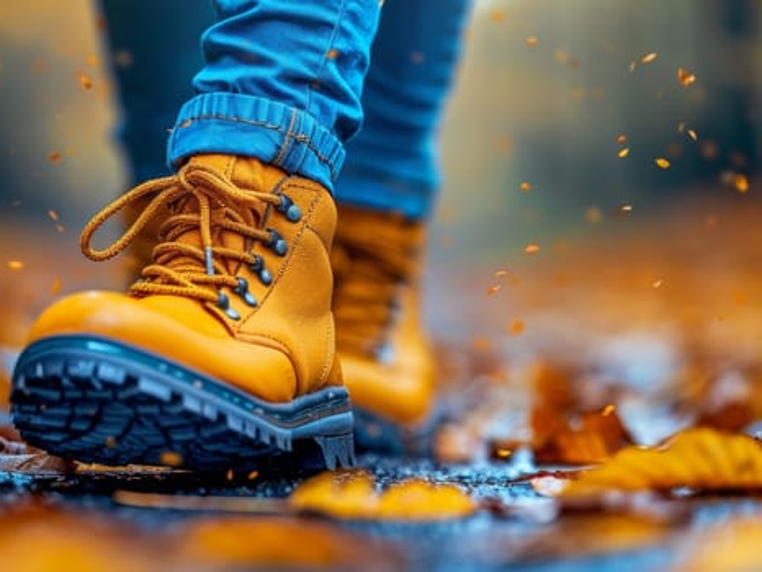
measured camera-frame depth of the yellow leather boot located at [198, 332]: 41.3 in
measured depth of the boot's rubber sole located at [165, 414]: 39.8 in
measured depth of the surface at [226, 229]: 44.5 in
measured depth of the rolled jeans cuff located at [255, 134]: 44.5 in
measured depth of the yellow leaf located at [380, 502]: 37.8 in
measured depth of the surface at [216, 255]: 44.2 in
